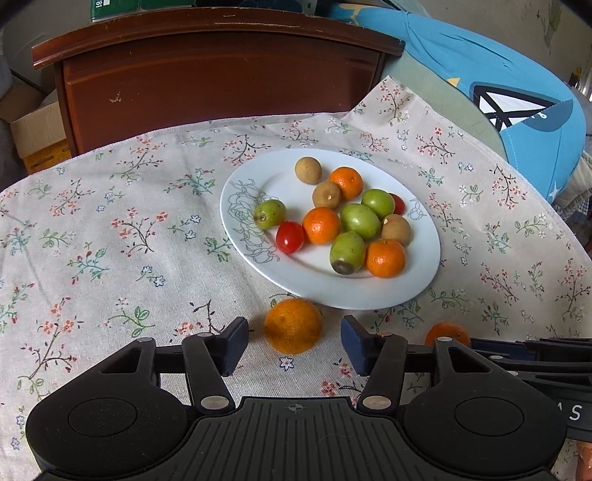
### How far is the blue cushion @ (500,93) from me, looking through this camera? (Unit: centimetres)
That's 22.2cm.

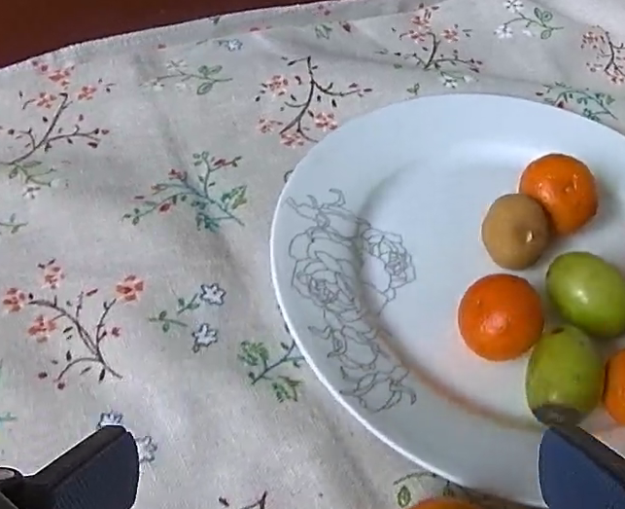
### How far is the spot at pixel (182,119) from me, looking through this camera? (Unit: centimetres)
That's 32.5cm.

